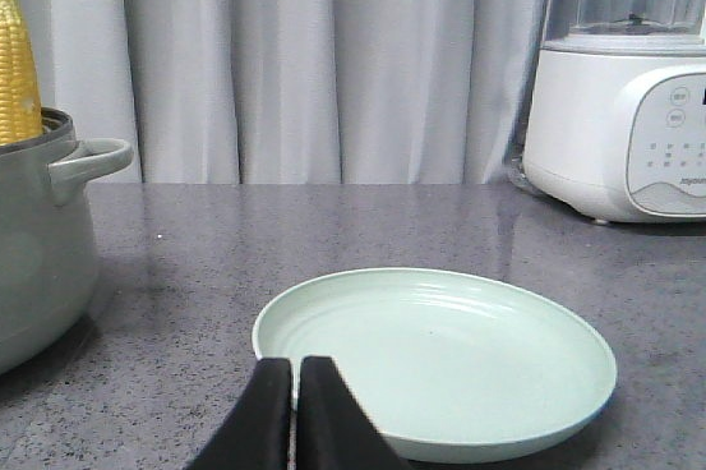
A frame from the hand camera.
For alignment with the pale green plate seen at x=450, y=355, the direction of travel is right.
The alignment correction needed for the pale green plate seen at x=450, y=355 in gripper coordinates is 9.4 cm to the right and 12.8 cm down.
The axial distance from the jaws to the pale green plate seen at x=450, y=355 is 23.1 cm.
